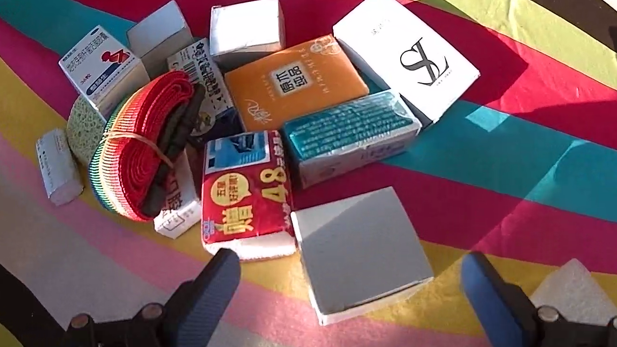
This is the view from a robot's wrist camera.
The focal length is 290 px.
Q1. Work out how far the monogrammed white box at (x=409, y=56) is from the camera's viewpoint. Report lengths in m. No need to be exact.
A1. 0.15

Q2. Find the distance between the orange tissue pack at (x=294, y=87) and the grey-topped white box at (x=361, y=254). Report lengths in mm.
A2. 99

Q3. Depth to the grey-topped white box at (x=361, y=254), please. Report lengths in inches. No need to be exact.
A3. 4

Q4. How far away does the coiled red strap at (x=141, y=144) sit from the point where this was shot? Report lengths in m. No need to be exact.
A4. 0.10

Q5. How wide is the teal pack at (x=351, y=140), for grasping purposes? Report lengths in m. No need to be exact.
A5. 0.03

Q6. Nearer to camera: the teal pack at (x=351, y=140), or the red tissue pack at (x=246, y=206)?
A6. red tissue pack

